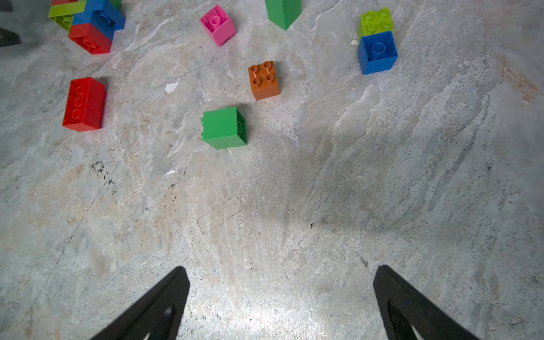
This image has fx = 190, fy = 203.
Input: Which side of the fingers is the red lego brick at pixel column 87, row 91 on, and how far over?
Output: About 25.4 cm left.
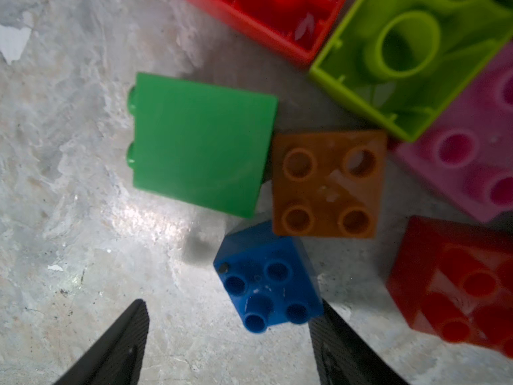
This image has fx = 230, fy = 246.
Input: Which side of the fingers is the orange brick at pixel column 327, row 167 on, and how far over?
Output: About 3.0 cm right.
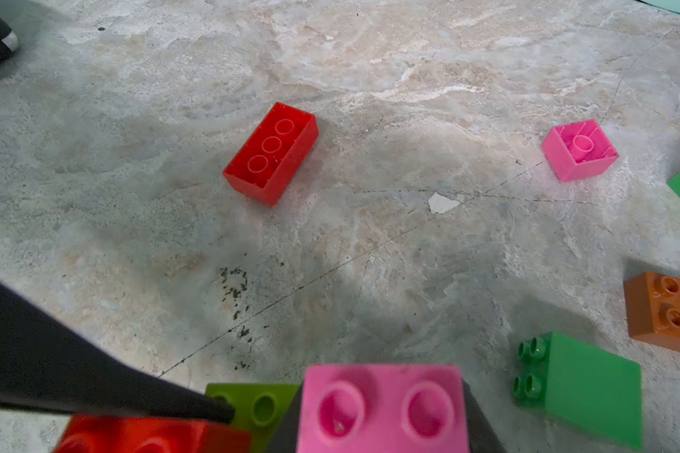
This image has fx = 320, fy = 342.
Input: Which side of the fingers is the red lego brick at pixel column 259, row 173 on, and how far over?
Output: About 7.4 cm left.
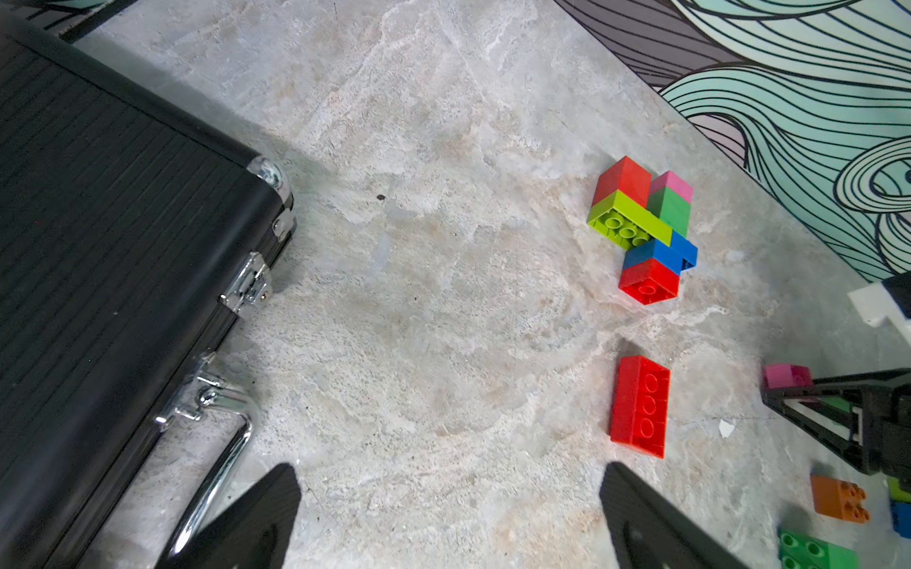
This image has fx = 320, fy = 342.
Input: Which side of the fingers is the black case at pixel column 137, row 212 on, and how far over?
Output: About 12.6 cm left.
